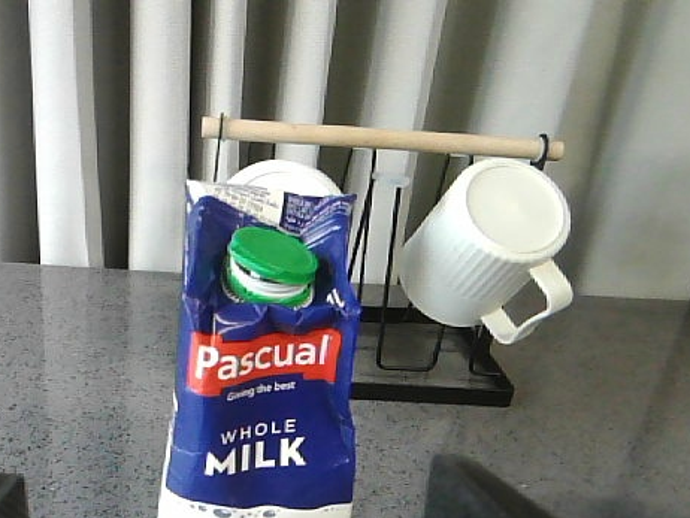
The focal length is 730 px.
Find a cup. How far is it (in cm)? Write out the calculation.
Position in the image: (493, 232)
Opposite edges: (448, 323), (556, 185)
Span in pixels = √((556 - 448)² + (323 - 185)²) = 175 px
True span ≈ 11.3 cm
Depth = focal length × true span / span in pixels = 730 × 11.3 / 175 = 47.1 cm
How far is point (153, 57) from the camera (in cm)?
59.4
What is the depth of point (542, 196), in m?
0.45
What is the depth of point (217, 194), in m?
0.26
